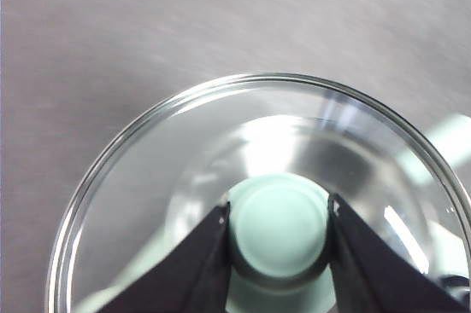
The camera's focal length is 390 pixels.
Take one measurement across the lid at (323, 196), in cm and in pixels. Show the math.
Actual span ≈ 15.2 cm
Edge pixels: (73, 196), (467, 196)
Span in pixels = 467 - 73 = 394 px
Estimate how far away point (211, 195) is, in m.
0.166
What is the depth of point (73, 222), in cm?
14.3
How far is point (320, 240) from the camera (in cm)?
10.5
